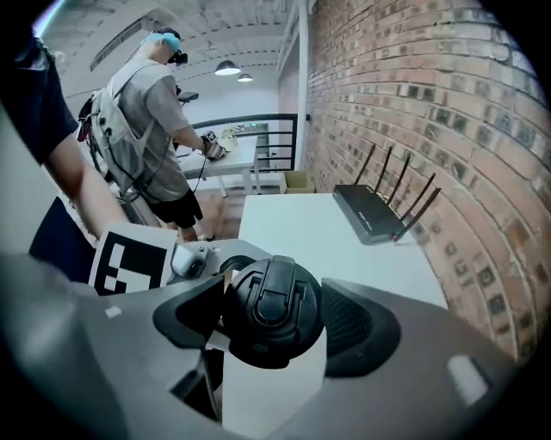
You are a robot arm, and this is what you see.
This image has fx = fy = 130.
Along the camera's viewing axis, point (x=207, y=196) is 1.76 m out.
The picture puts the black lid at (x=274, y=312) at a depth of 0.08 m.
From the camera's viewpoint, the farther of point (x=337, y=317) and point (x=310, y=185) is point (x=310, y=185).
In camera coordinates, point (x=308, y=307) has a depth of 0.08 m.
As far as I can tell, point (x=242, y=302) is 0.08 m from the camera.
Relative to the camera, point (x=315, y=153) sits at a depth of 1.33 m.
